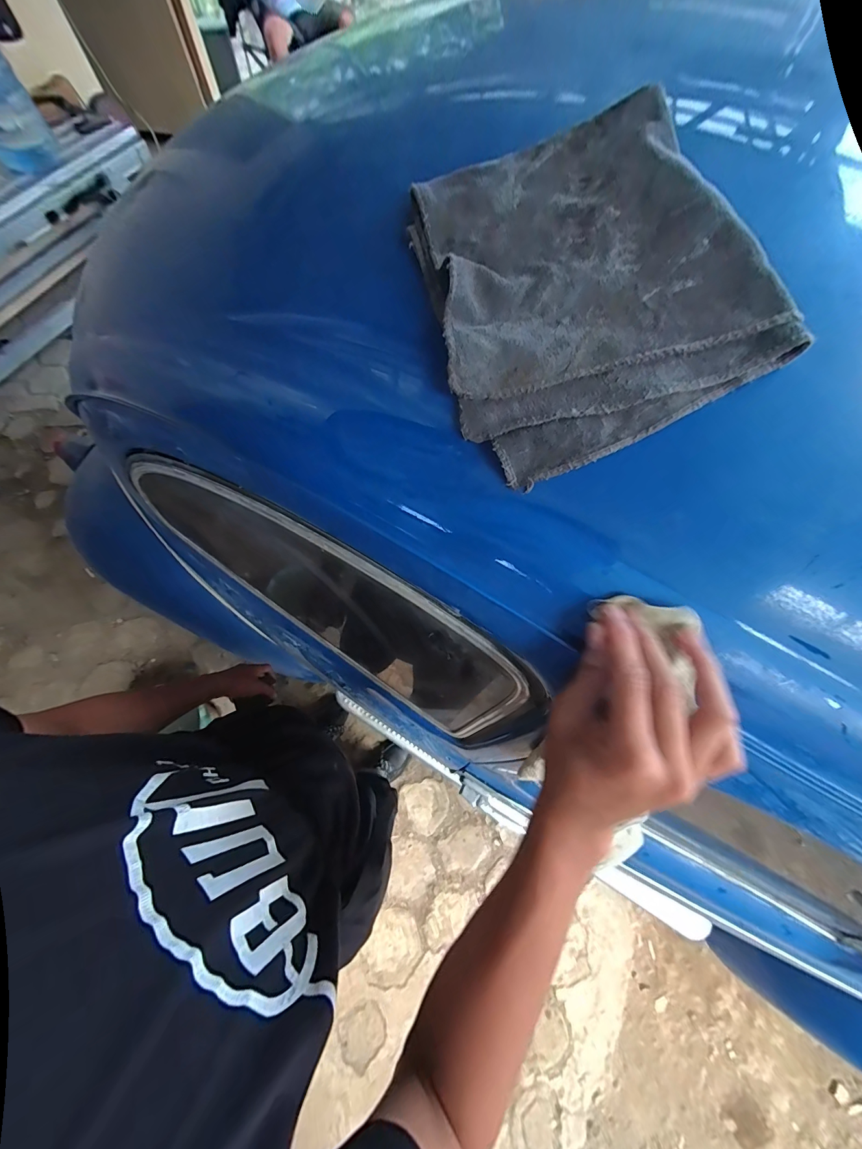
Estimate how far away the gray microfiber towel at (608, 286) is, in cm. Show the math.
Opposite edges: (459, 429), (786, 288)
Physical size ~ 22.2 cm
Size in the image = sqrt((786 - 459)**2 + (429 - 288)**2) = 356 px
Focal length ~ 370 px
Distance from the camera = focal length * physical size / size in the image = 370 * 22.2 / 356 = 23.1 cm
